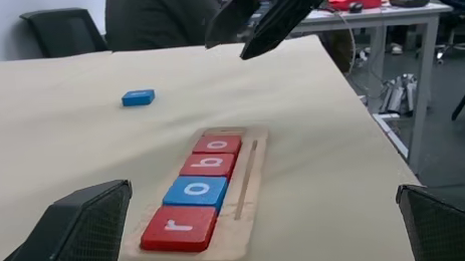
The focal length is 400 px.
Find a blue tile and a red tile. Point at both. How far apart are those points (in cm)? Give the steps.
Blue tile: pixel (189, 190), depth ≈ 21.8 cm
Red tile: pixel (178, 229), depth ≈ 18.3 cm
Gap in the image plane ≈ 1.7 cm
Depth gap = 21.8 − 18.3 = 3.5 cm
Straight-line distance = √(gap in the image plane² + depth gap²) = √(1.7² + 3.5²) = 3.9 cm
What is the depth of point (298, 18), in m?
0.326
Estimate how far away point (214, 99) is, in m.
0.417
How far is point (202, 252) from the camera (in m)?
0.174
